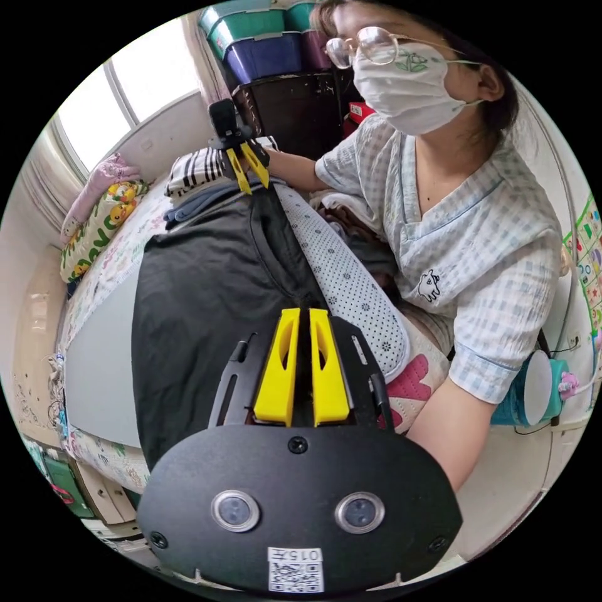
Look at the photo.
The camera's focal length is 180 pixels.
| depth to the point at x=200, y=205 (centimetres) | 55.5 |
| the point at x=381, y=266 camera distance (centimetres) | 59.4 |
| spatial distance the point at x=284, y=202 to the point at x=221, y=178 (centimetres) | 33.4 |
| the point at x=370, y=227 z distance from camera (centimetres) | 57.8 |
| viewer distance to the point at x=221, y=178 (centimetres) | 53.0 |
